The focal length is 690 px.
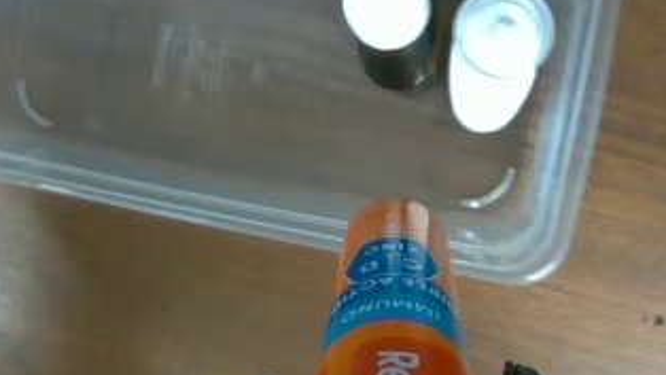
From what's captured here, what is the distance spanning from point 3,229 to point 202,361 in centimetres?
14.3

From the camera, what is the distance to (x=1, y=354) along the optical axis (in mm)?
420

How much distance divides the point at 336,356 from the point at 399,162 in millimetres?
270

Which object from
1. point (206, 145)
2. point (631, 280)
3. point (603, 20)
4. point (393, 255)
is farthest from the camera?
point (206, 145)

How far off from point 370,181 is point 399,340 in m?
0.273

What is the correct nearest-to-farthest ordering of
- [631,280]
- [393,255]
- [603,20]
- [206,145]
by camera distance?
[393,255]
[603,20]
[631,280]
[206,145]

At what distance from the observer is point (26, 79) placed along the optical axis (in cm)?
40.1

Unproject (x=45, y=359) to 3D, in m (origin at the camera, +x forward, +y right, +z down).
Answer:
(0.414, -0.169, 0.101)

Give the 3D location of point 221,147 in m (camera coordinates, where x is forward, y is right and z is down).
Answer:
(0.381, -0.061, -0.022)

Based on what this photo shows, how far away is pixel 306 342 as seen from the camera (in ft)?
1.252

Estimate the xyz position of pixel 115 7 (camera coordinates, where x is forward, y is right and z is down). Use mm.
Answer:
(386, -121, -101)

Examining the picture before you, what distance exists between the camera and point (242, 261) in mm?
385

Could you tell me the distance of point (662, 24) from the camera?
33.0cm

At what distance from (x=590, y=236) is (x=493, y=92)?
133mm

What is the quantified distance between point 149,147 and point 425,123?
0.507 feet

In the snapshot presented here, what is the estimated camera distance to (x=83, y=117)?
396 millimetres

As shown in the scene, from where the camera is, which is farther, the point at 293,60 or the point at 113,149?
the point at 113,149

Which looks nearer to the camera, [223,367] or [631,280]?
[631,280]

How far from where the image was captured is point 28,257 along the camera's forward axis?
1.349 feet

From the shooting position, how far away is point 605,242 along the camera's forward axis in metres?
0.344

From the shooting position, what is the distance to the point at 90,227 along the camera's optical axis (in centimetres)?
40.3

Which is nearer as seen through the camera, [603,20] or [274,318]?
[603,20]

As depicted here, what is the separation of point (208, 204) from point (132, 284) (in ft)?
0.450
